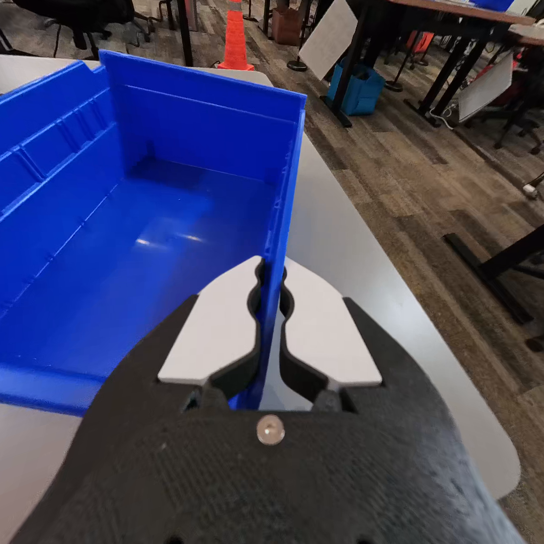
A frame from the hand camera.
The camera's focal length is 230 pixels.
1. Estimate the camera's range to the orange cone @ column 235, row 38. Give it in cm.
214.9 centimetres
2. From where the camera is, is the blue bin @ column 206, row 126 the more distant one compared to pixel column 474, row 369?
no
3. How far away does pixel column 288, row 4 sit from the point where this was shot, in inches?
125.8 inches
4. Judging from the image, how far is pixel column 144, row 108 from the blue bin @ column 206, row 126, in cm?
6.7 centimetres
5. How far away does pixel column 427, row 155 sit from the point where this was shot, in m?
1.922 metres
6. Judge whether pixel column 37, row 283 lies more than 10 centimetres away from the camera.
yes
